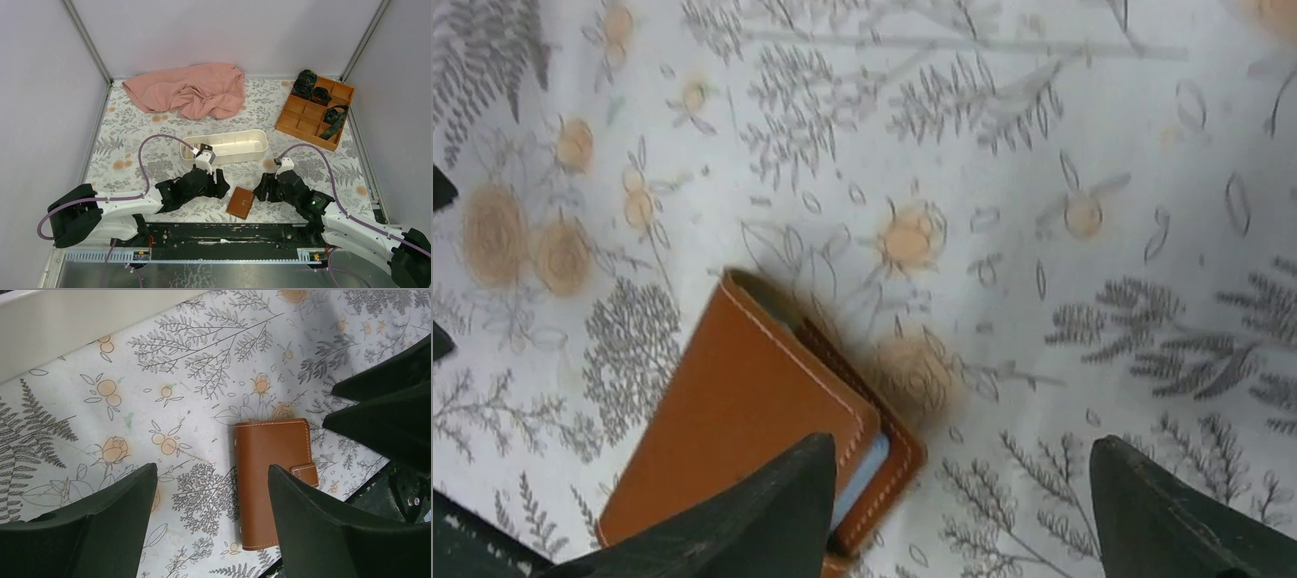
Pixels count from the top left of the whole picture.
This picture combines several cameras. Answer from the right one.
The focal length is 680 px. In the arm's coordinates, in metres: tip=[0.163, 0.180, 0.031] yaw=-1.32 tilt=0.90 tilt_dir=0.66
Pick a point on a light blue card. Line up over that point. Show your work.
Light blue card: at (863, 473)
Where the gripper would land: (1012, 432)
Offset right in the picture ≈ -0.036 m
Offset up in the picture ≈ -0.011 m
Picture right, in the arm's axes = (cos(yaw), sin(yaw)) = (cos(-1.32), sin(-1.32)) = (0.248, -0.969)
Picture up, in the arm's axes = (-sin(yaw), cos(yaw)) = (0.969, 0.248)
Move = offset right * picture right + offset up * picture up = -0.036 * (0.248, -0.969) + (-0.011) * (0.969, 0.248) = (-0.020, 0.032) m
Goal = tip + move = (0.163, 0.180) + (-0.020, 0.032) = (0.143, 0.212) m
Length of the move = sqrt((-0.020)^2 + 0.032^2) = 0.038 m
Lined up to begin with (within 0.02 m)? 0.038 >= 0.02, so no
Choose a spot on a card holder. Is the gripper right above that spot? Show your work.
Card holder: at (740, 416)
Where the gripper would land: (1012, 432)
Offset right in the picture ≈ -0.073 m
Offset up in the picture ≈ 0.002 m
Picture right, in the arm's axes = (cos(yaw), sin(yaw)) = (cos(-1.32), sin(-1.32)) = (0.248, -0.969)
Picture up, in the arm's axes = (-sin(yaw), cos(yaw)) = (0.969, 0.248)
Move = offset right * picture right + offset up * picture up = -0.073 * (0.248, -0.969) + 0.002 * (0.969, 0.248) = (-0.016, 0.071) m
Goal = tip + move = (0.163, 0.180) + (-0.016, 0.071) = (0.147, 0.251) m
Length of the move = sqrt((-0.016)^2 + 0.071^2) = 0.073 m
Lined up (within 0.02 m)? 0.073 >= 0.02, so no
